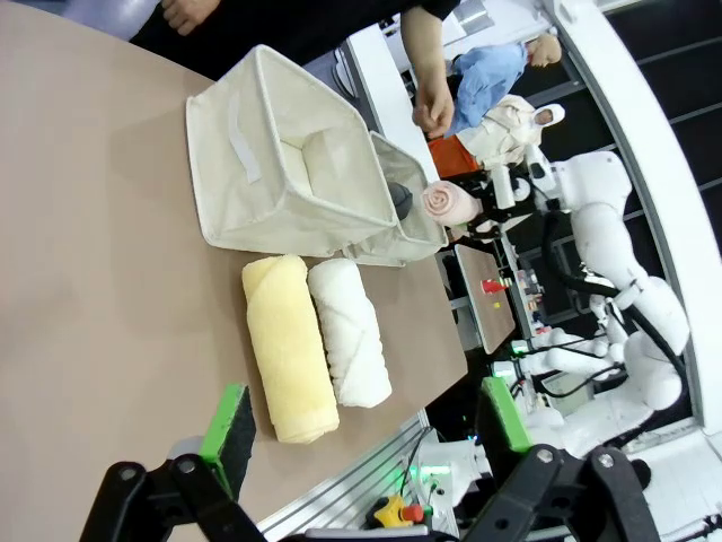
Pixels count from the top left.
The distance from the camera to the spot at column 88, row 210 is 12.7 inches.
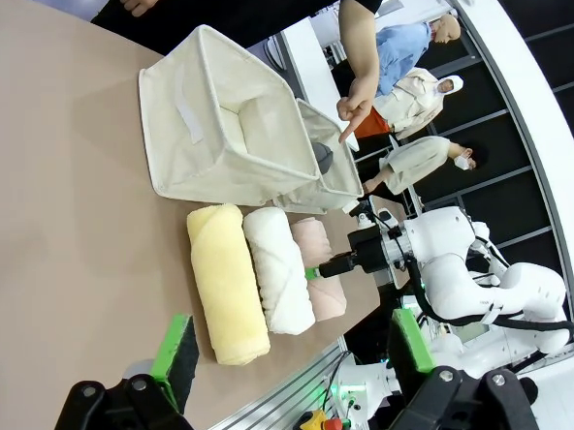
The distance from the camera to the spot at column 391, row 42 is 71.6 inches.
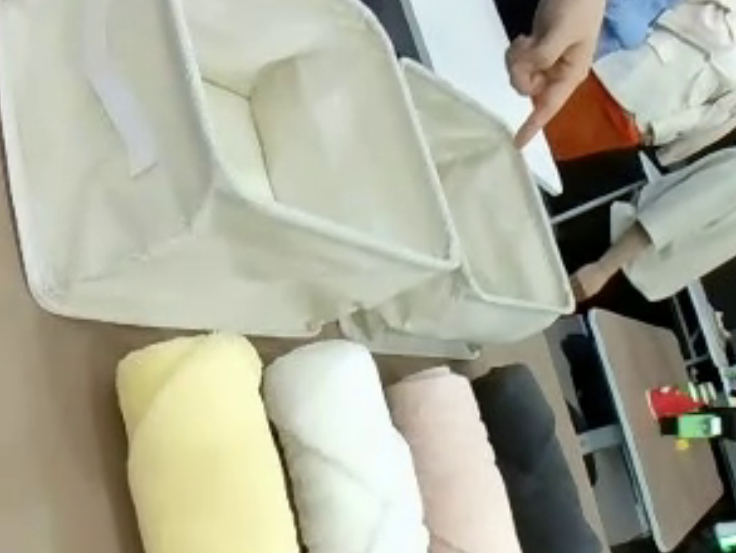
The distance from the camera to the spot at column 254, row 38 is 25.6 inches.
